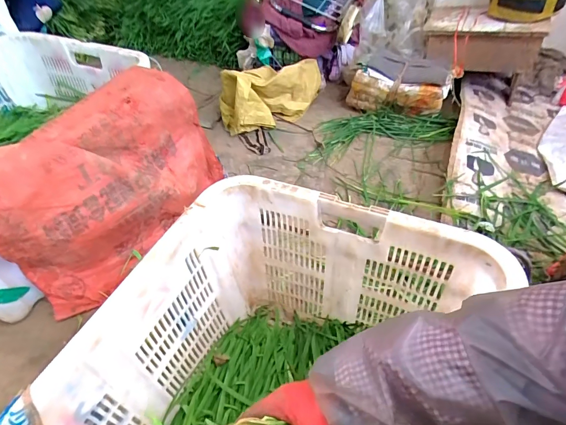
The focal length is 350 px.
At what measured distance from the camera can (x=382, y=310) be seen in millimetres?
665

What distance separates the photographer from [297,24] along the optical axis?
63.42 inches

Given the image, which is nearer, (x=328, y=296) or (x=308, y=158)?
(x=328, y=296)

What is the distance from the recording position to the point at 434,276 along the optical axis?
1.818 ft

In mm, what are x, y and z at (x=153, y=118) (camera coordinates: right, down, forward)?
(-315, -227, 856)

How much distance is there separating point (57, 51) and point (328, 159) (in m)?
0.93

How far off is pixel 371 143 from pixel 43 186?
43.16 inches

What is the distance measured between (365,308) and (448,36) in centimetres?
136.0

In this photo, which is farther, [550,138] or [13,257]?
[550,138]

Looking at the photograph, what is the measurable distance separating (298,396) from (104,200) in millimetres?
593

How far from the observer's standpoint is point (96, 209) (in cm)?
75.0

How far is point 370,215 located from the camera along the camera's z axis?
534 mm

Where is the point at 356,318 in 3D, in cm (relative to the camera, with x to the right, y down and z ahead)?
(15.1, 21.6, 72.1)

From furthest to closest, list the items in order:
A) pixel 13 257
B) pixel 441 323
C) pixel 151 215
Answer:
pixel 151 215
pixel 13 257
pixel 441 323

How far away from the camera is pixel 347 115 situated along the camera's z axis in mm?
1579

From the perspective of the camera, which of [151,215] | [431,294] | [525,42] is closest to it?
[431,294]

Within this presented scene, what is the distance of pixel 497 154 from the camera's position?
1155mm

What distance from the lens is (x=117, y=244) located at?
2.873 feet

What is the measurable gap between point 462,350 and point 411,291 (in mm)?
296

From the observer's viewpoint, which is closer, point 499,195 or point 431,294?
point 431,294

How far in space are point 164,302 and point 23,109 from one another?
0.98 meters

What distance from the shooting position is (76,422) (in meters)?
0.43

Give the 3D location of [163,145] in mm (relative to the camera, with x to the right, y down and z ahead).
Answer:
(-312, -174, 918)
